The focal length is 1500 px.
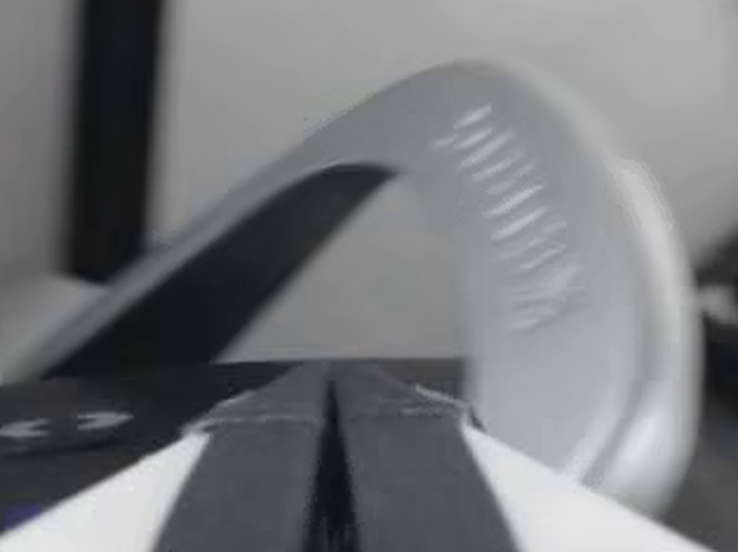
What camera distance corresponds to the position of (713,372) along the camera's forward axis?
0.80 metres

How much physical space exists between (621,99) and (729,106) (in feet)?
0.41

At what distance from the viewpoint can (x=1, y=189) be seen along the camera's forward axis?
15.93 inches

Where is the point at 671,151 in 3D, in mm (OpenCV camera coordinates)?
(149, -62, 747)

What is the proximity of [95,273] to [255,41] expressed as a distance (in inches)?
3.34

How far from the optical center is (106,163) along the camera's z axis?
41.3cm

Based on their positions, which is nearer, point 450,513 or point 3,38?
point 450,513

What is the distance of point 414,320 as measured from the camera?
2.040 ft

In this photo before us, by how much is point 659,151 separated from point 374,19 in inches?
10.90

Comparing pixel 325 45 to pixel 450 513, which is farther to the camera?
pixel 325 45

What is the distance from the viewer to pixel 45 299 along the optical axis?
29.5 centimetres

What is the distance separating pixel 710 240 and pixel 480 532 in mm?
796

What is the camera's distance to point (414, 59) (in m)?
0.53

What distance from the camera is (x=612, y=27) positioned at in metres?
0.63

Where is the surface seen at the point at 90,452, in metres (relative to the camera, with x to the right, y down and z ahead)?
(-0.042, 0.027, 0.227)

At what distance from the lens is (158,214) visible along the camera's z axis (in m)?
0.44

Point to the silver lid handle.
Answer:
[539,250]
